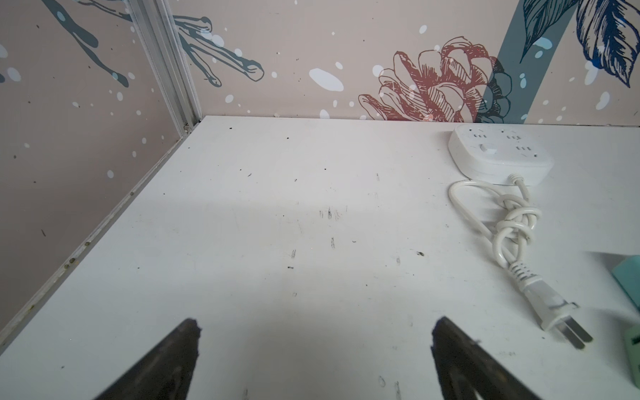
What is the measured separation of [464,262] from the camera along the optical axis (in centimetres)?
22.7

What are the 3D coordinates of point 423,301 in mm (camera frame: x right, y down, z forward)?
(85, 78, 202)

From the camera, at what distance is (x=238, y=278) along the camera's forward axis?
216mm

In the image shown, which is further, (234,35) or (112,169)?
(234,35)

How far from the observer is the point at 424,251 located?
0.773ft

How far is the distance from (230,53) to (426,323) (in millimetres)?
460

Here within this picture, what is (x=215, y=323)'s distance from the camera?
0.189 metres

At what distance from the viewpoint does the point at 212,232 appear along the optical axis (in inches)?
9.83

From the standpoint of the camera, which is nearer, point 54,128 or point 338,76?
point 54,128

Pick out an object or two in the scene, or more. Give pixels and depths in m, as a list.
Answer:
- rounded white socket block (500,157): 0.291 m
- metal corner post (166,57): 0.387 m

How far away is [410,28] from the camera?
374 mm

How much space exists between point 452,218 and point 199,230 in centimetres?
27.1

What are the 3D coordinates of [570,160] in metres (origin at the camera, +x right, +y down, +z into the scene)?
(0.346, -0.051, 0.339)

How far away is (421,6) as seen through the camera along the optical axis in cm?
35.7

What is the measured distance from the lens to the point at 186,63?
420mm

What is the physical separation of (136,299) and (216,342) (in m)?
0.083

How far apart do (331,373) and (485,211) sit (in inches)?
8.89

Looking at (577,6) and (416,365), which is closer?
(416,365)
